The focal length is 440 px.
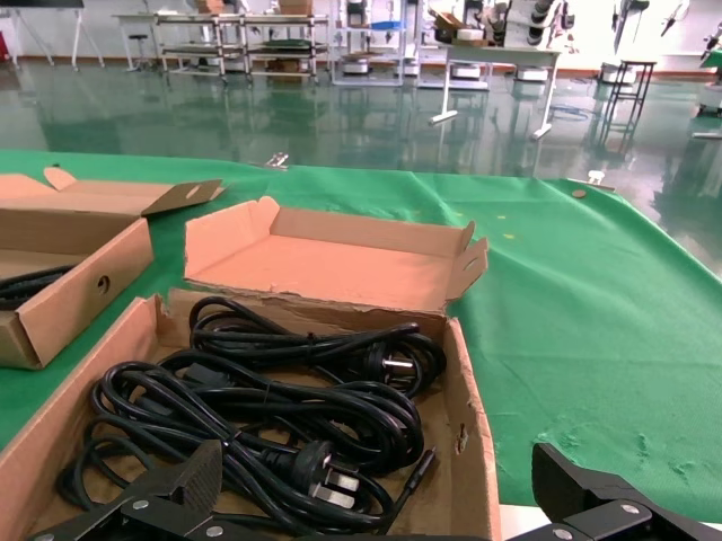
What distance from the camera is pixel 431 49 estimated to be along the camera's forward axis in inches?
180.56

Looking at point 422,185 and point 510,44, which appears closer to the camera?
point 422,185

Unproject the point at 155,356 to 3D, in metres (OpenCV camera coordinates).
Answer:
(-0.166, 0.067, 0.351)

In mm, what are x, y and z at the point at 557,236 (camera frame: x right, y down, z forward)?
(240, -45, 544)

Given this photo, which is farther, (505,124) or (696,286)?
(505,124)

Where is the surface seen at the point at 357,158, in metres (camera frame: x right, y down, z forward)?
(-0.041, -0.750, 2.900)

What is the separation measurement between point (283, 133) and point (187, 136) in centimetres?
71.3

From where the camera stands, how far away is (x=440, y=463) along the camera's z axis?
10.83 inches

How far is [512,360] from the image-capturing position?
358 mm

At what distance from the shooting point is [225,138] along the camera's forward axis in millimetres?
3269

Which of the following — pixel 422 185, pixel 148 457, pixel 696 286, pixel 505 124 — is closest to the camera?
pixel 148 457

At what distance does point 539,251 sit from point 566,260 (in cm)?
3.1

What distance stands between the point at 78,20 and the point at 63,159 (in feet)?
18.520

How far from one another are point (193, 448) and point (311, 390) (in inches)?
2.96

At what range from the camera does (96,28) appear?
16.637 ft

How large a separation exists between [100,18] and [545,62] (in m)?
5.000

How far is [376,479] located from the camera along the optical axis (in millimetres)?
266

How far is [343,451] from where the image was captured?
26.5 cm

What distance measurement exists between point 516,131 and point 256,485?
3533 mm

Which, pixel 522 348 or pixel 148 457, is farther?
pixel 522 348

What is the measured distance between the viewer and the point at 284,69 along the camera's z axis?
4789 millimetres

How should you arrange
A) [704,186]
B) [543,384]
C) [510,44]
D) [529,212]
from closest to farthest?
[543,384] → [529,212] → [704,186] → [510,44]

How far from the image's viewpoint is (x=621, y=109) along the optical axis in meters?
3.849
